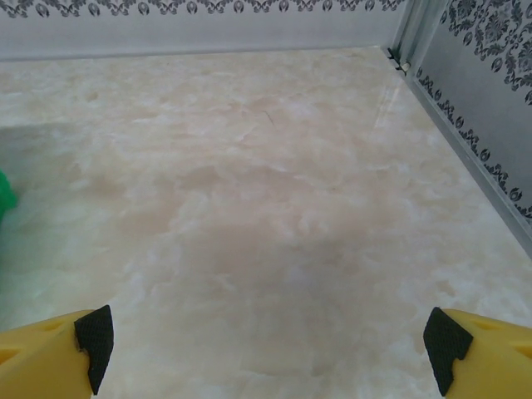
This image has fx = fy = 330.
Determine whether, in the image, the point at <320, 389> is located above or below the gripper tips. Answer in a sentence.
In the image, the point at <320, 389> is below the gripper tips.
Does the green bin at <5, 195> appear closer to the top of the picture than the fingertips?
Yes.
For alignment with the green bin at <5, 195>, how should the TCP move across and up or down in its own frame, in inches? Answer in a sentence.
Go 7.9 inches left and 1.2 inches down.
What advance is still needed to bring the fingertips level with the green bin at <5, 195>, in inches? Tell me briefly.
Approx. 6.2 inches.
